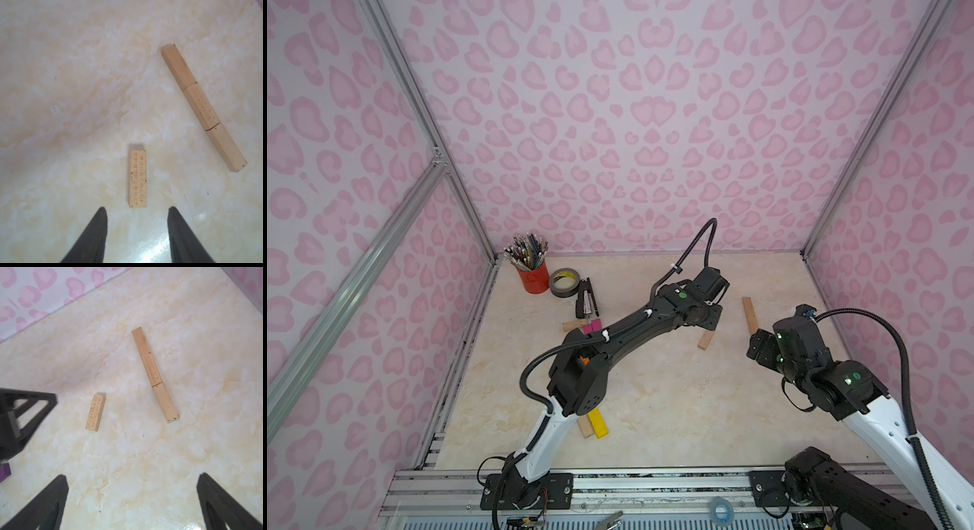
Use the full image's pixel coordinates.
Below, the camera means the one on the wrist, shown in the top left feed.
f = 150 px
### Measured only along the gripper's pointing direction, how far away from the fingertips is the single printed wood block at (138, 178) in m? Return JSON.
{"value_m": 0.099}

